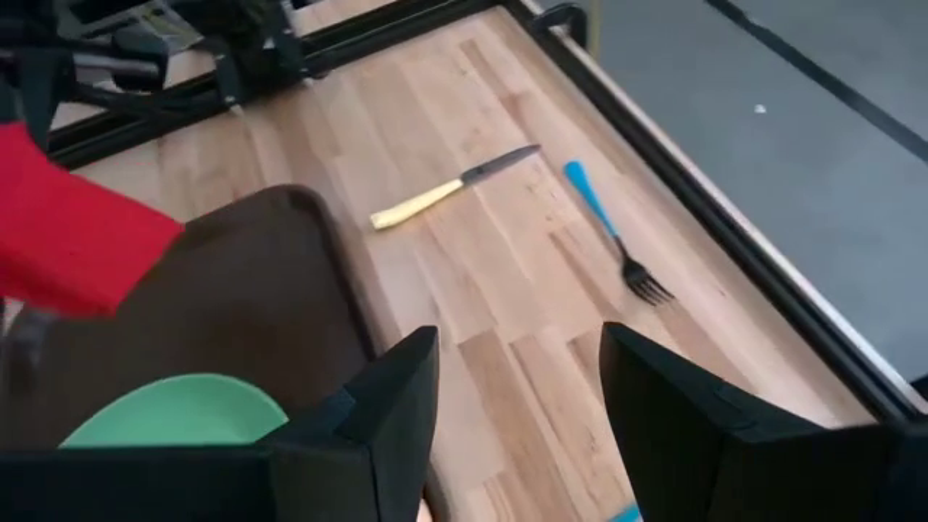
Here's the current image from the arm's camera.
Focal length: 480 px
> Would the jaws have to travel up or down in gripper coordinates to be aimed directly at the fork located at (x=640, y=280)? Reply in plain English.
Go down.
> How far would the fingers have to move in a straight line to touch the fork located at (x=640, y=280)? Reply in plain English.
About 14.7 inches from the fork.
